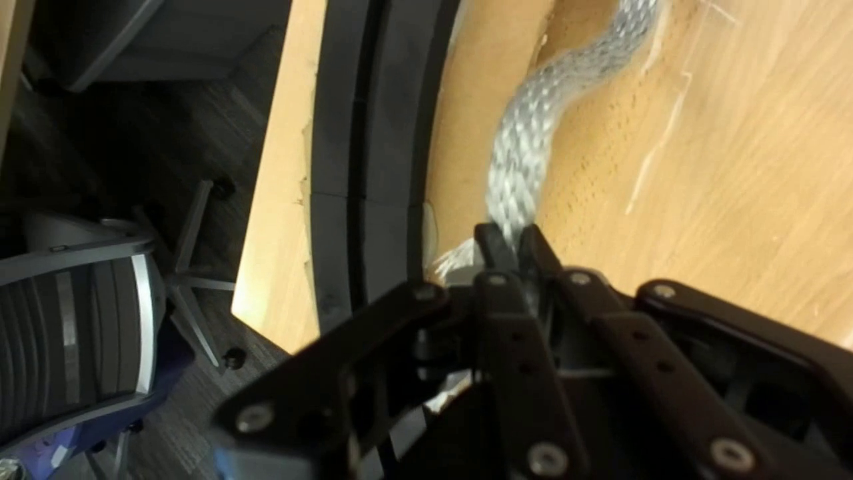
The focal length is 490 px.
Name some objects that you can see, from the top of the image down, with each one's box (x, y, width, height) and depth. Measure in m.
- black curved track: [311, 0, 148, 332], 0.242 m
- office chair: [0, 213, 165, 244], 1.197 m

